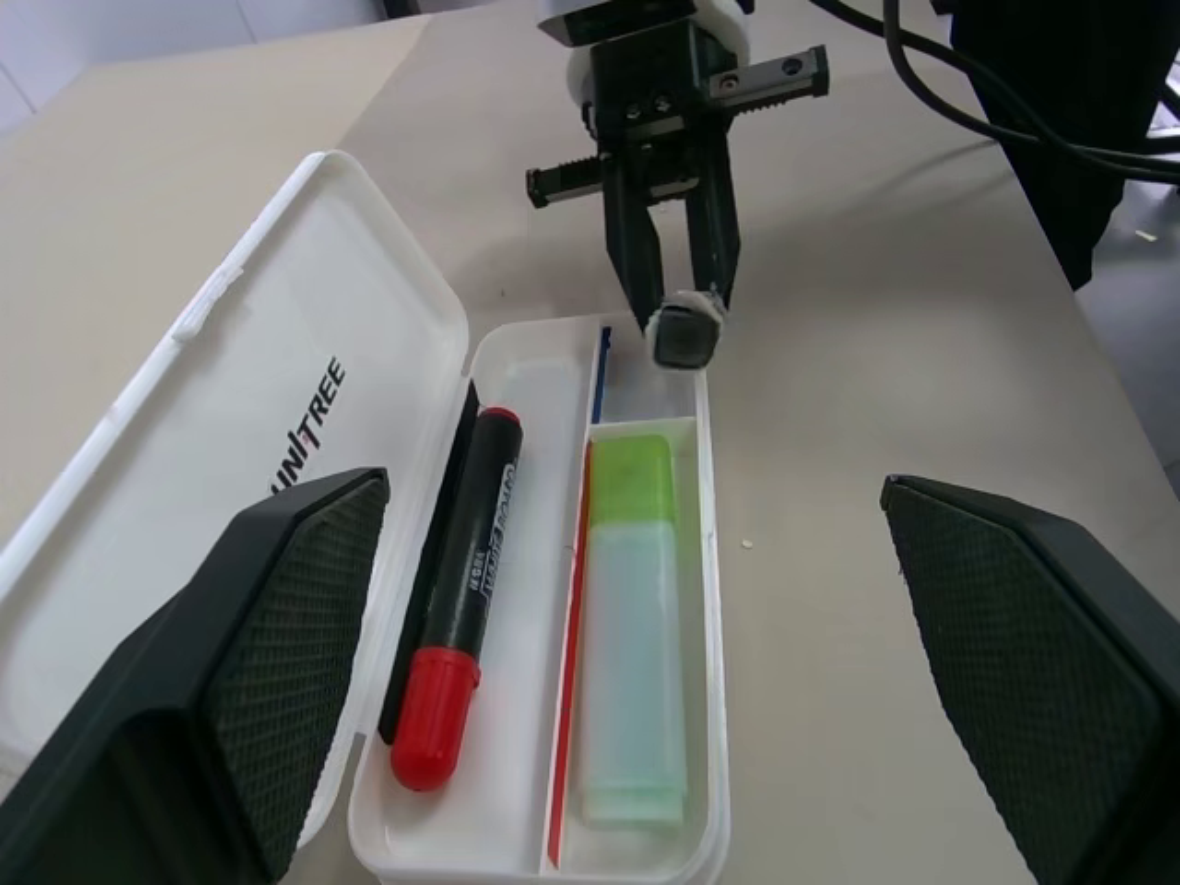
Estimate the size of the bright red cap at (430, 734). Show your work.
True size ≈ 3.5 cm
Edge pixels: (417, 790), (450, 649)
Apparent size = sqrt((450 - 417)^2 + (790 - 649)^2) = 145 px
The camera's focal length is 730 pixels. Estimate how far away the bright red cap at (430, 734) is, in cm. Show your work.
Depth = focal length * true size / apparent size = 730 * 3.5 / 145 = 17.6 cm
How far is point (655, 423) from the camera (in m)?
0.24
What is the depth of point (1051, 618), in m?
0.07
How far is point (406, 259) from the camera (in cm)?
26.5
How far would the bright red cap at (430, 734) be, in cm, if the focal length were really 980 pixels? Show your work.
Depth = focal length * true size / apparent size = 980 * 3.5 / 145 = 23.7 cm
